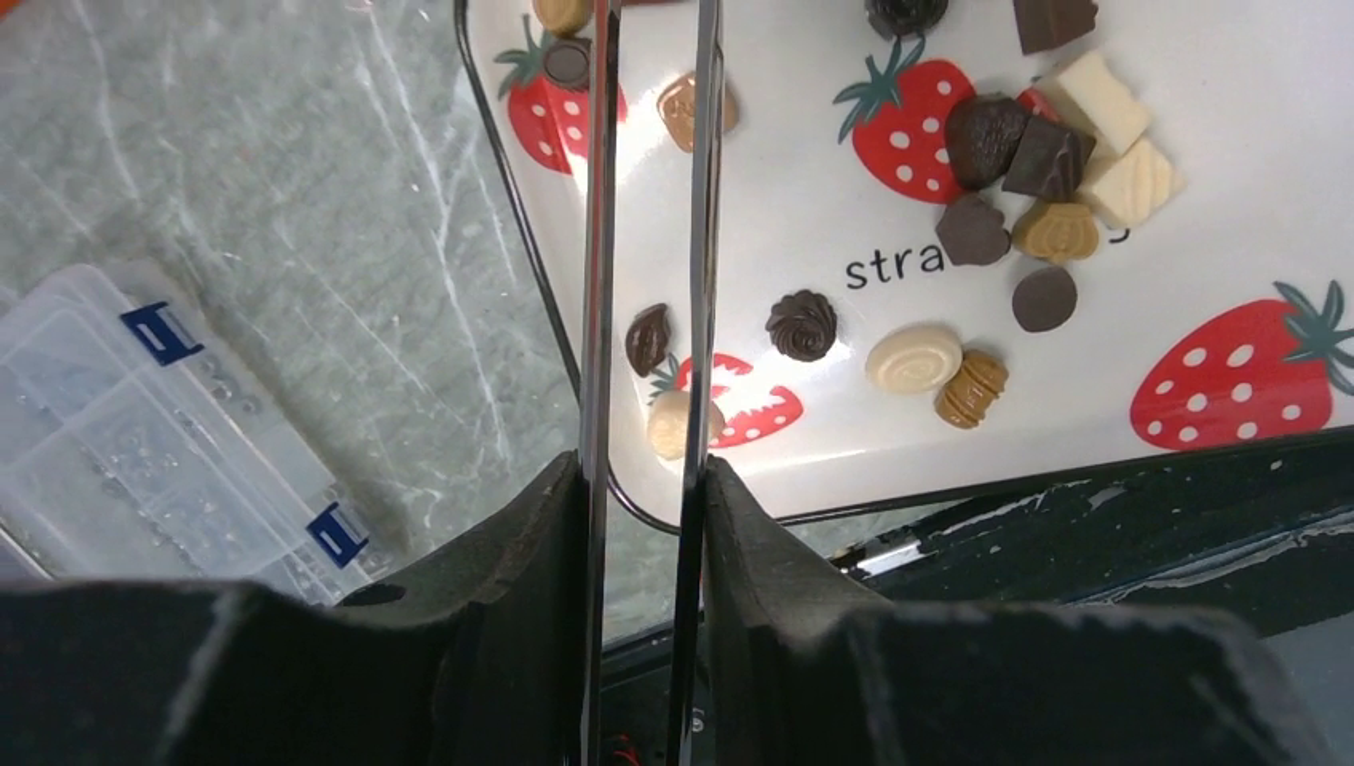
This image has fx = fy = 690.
* **est. distance the case at (160, 447) to the chocolate at (914, 359):** 33.5 cm.
* **the chocolate est. width:** 3.8 cm.
* **the chocolate camera depth:** 27.9 cm.
